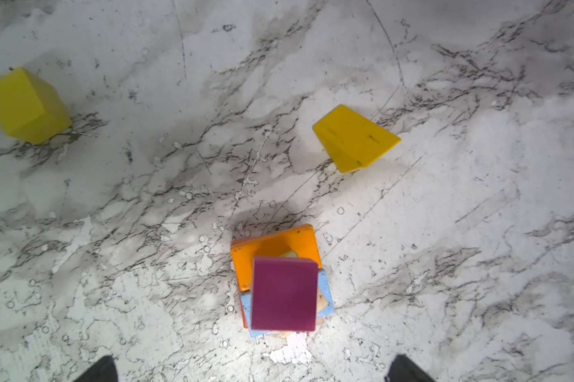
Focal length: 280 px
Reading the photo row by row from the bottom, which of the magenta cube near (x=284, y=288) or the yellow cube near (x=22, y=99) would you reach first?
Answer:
the magenta cube
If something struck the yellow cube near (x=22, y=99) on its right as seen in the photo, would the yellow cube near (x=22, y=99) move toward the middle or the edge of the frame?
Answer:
the edge
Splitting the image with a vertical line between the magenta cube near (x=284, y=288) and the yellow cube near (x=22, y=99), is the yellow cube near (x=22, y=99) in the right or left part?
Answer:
left
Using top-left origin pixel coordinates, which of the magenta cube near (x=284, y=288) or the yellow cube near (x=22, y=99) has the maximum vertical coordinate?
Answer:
the magenta cube
